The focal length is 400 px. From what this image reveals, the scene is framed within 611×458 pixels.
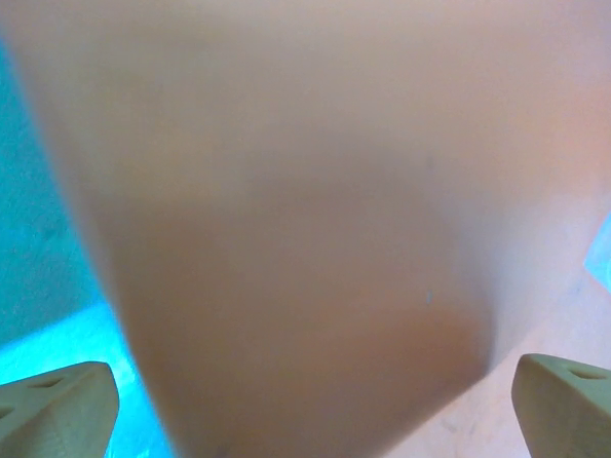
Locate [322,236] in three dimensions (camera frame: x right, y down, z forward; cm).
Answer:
(0.6, 0.2, 12.7)

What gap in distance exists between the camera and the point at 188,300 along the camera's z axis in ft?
0.394

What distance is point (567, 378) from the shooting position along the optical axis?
76 millimetres

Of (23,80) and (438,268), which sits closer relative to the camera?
(23,80)

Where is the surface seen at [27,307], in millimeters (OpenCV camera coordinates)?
(-73, 21, 104)

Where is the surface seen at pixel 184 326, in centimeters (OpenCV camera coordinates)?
(-3.7, 2.9, 12.2)

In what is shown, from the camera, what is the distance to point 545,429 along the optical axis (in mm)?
82

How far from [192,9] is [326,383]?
0.384 feet

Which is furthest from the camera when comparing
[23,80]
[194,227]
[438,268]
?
[438,268]

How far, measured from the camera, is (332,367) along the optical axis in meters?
0.131

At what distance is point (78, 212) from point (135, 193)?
15 mm

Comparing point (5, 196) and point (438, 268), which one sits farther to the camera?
point (438, 268)

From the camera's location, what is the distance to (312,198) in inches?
4.93

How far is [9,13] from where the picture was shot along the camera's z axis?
89 mm

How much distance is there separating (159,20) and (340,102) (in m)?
0.055

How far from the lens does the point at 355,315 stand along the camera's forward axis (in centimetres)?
13.2

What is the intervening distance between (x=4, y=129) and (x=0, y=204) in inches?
0.71

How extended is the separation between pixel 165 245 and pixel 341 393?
73mm

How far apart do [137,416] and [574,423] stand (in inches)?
4.67

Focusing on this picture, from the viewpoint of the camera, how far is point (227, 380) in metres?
0.128

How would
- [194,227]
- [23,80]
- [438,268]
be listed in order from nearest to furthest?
[23,80], [194,227], [438,268]

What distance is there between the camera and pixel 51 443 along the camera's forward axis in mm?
73

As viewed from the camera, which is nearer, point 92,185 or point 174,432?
point 92,185
